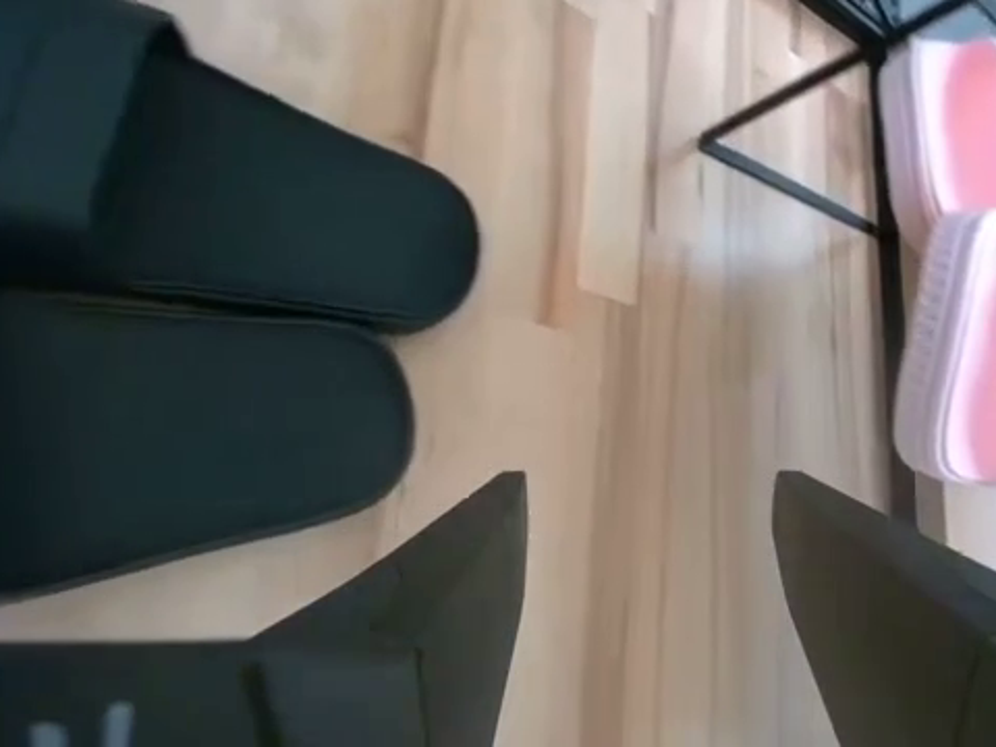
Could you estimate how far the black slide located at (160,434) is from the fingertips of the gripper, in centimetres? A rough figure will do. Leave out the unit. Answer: 19
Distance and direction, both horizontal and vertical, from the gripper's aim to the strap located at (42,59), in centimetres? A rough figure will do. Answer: left: 17, up: 7
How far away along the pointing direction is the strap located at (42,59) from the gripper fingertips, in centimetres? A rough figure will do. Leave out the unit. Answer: 11
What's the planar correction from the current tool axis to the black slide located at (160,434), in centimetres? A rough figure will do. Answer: left: 15, down: 4
